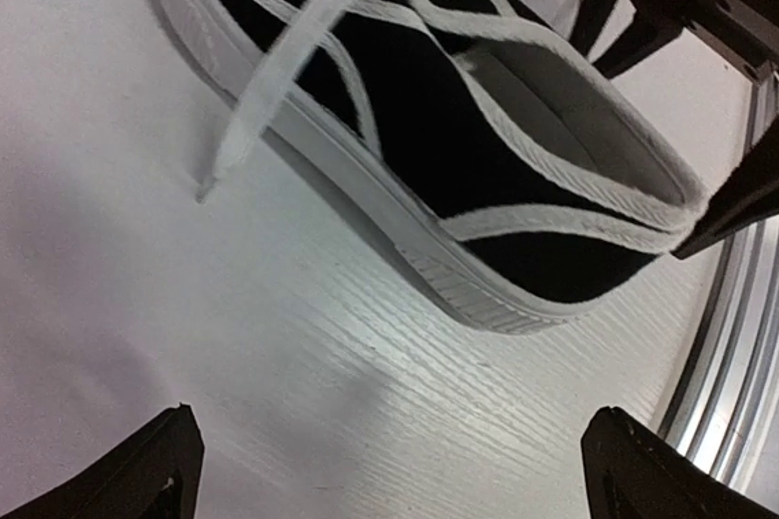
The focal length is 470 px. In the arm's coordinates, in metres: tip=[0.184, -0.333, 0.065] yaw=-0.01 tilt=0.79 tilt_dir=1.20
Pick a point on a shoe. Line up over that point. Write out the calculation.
Shoe: at (359, 21)
Spot straight below the gripper: (337, 399)
Error right in the image: about -0.010 m, ignoring height (the point only appears right of the landing spot because of the viewpoint)
Error up in the image: about 0.104 m
Image right, in the arm's axes = (cos(yaw), sin(yaw)) = (cos(-0.01), sin(-0.01)) = (1.000, -0.010)
Image up, in the arm's axes = (-sin(yaw), cos(yaw)) = (0.010, 1.000)
Move = error right * image right + error up * image up = -0.010 * (1.000, -0.010) + 0.104 * (0.010, 1.000) = (-0.009, 0.104) m
Goal = tip + move = (0.184, -0.333) + (-0.009, 0.104) = (0.175, -0.229) m
Length of the move = sqrt((-0.009)^2 + 0.104^2) = 0.104 m
Lined up to begin with (within 0.02 m)? 0.104 >= 0.02, so no
